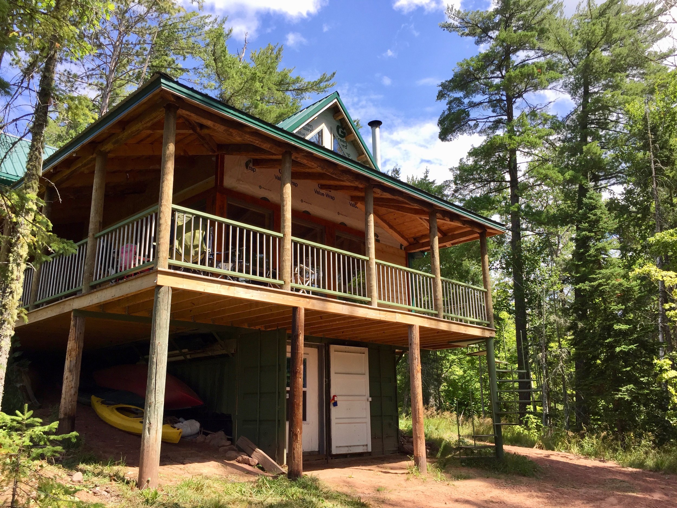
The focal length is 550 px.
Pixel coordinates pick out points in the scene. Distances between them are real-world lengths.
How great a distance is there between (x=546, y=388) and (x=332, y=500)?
15438 millimetres

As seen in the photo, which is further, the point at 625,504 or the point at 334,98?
the point at 334,98

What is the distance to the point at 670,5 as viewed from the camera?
71.9 ft

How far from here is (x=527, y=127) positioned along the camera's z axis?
22.3m

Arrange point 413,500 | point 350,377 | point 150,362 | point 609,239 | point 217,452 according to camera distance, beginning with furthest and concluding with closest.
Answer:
point 609,239 > point 350,377 > point 217,452 > point 413,500 > point 150,362

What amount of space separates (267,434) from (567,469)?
7473 millimetres

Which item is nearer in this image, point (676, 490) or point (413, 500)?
point (413, 500)

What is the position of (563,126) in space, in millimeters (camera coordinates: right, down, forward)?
(9649, -5472, 23391)

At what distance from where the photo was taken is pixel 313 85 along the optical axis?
2906 cm

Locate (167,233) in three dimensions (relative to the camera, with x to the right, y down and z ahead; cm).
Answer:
(-241, -29, 768)

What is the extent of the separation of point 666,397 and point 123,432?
15.0 m

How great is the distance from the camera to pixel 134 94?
8141 millimetres

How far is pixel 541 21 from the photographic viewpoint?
2348 cm

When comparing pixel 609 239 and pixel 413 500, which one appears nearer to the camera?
pixel 413 500

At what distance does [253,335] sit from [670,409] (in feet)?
41.6

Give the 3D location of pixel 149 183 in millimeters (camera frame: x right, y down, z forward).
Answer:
(-4515, -1696, 13031)

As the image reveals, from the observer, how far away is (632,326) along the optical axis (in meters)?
17.3

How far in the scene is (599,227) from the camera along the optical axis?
19.5m

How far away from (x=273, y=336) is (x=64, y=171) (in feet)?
17.4

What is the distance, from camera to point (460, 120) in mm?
24500

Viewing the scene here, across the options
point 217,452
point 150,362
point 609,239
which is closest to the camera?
point 150,362

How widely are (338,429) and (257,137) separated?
7149 mm

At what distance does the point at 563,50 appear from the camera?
2391cm
